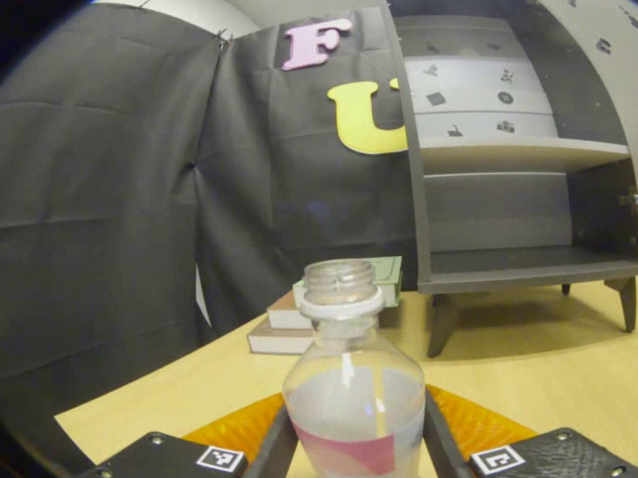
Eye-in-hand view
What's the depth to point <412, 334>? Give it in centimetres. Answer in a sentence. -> From the lens, point <412, 334> is about 46.9 centimetres away.
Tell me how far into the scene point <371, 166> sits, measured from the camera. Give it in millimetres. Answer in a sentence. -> In this image, the depth of point <371, 166> is roughly 806 millimetres.
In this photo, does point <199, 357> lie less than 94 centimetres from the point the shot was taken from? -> yep
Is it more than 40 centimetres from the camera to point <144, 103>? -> yep
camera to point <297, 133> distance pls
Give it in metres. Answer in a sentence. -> From the lens, point <297, 133> is about 0.885 metres away.
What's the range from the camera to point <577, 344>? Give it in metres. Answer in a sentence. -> Point <577, 344> is at a depth of 0.271 metres.
